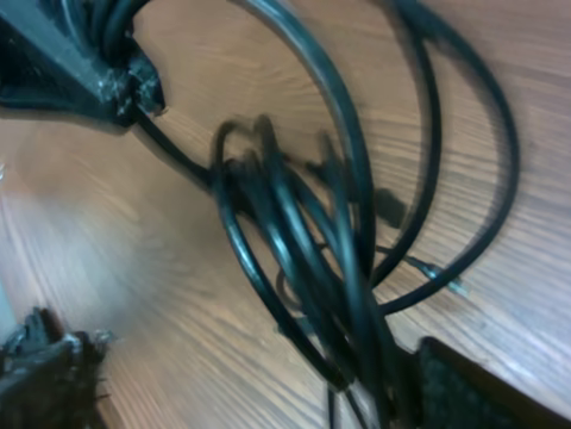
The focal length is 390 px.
**Can you tell how far the spot at pixel (152,385) is from the camera?**
0.436 metres

**Which is the more faraway one, the spot at pixel (79,400) or the spot at pixel (123,405)?**
The spot at pixel (123,405)

**How far off is the spot at pixel (397,302) from whoever took this picture?**
0.357 metres

**Is the spot at pixel (136,53) less than 0.051 metres from the camera?**
No

**Which is farther from the spot the photo was taken from, the spot at pixel (475,205) or the spot at pixel (102,206)?**
The spot at pixel (102,206)

**Find the real distance, not the image one, between the spot at pixel (102,206) and the spot at pixel (475,205).**
0.520 metres

**What's the as-the-crow-flies distance from the spot at pixel (136,53) to the spot at pixel (123,405)?**
0.465 metres

